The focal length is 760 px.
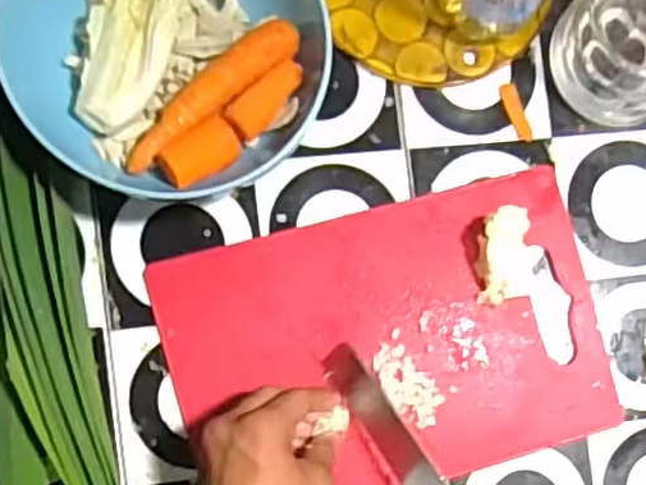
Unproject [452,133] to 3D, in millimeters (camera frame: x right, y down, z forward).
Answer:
(87, -70, 516)

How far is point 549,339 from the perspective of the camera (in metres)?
0.493

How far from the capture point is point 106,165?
470mm

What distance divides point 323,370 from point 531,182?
0.186 metres

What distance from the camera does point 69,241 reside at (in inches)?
19.16

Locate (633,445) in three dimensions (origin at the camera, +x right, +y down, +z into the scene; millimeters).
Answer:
(209, 135, 478)

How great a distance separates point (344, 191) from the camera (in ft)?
1.680

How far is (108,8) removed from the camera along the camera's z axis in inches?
18.78

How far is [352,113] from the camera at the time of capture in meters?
0.520

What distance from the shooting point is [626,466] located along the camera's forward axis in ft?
1.561

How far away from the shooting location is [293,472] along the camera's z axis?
1.299 feet

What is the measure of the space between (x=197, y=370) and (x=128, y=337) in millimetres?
48

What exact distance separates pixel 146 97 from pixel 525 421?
0.985ft

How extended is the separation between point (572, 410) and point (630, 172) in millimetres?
166

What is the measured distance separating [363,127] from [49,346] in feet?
0.777

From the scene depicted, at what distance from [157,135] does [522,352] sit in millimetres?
259

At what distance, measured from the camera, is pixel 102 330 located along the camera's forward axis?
0.493m

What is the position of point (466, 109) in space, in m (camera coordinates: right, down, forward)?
(0.096, -0.086, 0.519)
